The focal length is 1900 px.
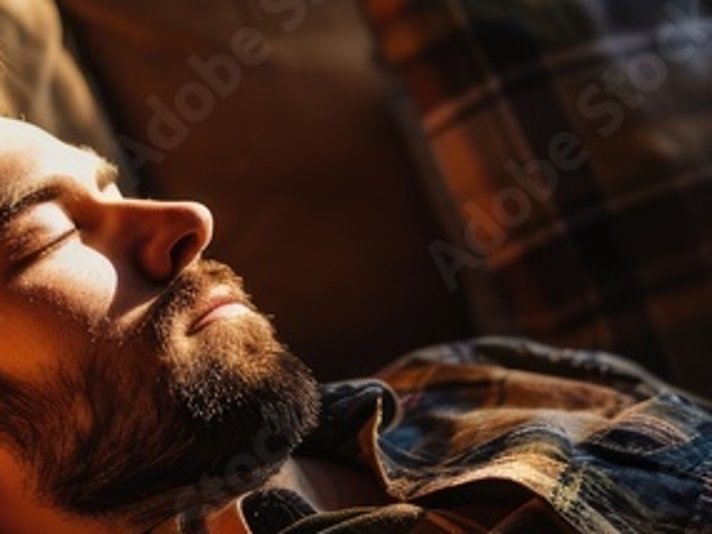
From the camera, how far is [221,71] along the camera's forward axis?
166 cm

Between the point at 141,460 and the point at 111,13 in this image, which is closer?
the point at 141,460

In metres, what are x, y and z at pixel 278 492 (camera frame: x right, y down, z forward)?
(-0.05, 0.14, 1.22)

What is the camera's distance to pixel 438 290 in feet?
5.78

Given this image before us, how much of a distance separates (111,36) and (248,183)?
178mm

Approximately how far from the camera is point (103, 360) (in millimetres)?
1165

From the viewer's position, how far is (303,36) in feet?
5.59

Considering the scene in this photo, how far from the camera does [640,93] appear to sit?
1.73m

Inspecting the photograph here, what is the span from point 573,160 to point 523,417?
42 centimetres

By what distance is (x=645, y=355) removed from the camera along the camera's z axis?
67.3 inches

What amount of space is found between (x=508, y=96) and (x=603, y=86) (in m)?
0.09

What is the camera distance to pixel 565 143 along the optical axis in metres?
1.70

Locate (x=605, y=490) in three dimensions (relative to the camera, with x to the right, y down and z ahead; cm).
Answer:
(16, 15, 124)

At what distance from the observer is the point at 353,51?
1724 millimetres

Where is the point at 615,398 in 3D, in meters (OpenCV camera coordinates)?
(0.19, 0.10, 1.41)

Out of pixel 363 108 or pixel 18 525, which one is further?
pixel 363 108

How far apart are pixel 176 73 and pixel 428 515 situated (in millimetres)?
601

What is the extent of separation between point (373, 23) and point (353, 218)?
176mm

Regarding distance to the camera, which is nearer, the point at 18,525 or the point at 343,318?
the point at 18,525

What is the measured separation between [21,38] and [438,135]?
0.38m

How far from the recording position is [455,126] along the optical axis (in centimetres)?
168
